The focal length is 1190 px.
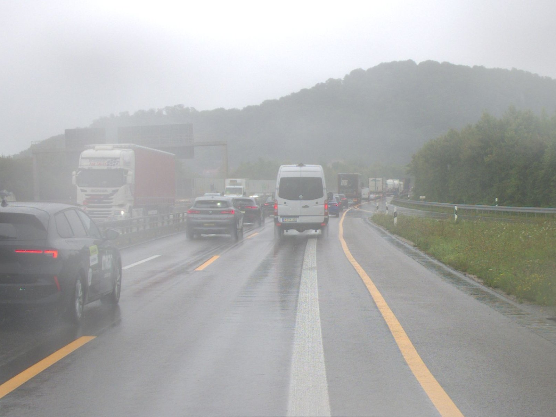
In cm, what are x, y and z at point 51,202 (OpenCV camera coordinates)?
(-246, -7, 1297)

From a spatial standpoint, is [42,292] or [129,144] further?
[129,144]

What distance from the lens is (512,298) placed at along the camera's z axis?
19.0 m

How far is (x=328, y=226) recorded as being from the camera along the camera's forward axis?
41.6 meters

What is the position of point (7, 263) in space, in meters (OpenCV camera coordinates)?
(-2.89, 0.59, 12.78)

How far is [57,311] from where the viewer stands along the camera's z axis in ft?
42.1

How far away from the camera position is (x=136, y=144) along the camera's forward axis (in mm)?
60561

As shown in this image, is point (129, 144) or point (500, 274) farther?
point (129, 144)

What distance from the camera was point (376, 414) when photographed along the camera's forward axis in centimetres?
844

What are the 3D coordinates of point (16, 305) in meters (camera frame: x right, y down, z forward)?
(-2.79, 1.03, 12.77)

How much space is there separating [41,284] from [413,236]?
32.5m

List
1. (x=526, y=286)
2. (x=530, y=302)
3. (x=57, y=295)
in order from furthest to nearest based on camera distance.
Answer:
(x=526, y=286) → (x=530, y=302) → (x=57, y=295)

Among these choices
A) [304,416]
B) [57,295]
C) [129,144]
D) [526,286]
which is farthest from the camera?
[129,144]

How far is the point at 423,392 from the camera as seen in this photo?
30.6ft

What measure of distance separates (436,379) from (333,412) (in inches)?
72.2

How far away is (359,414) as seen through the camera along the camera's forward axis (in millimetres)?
8563

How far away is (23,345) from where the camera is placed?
41.4 ft

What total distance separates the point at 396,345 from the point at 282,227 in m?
29.3

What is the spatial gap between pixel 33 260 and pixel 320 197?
29.2m

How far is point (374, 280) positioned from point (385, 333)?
8226 mm

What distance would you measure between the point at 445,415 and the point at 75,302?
560 cm

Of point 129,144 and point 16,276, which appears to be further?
point 129,144

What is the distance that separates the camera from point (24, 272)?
12.7 m
